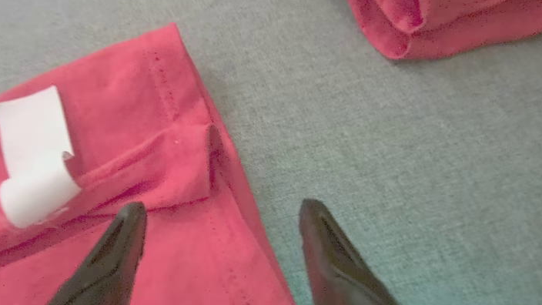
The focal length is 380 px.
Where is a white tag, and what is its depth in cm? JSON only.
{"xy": [36, 191], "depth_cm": 12.8}
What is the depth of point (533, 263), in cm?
11.9
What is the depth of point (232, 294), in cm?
12.2
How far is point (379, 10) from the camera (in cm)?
16.6
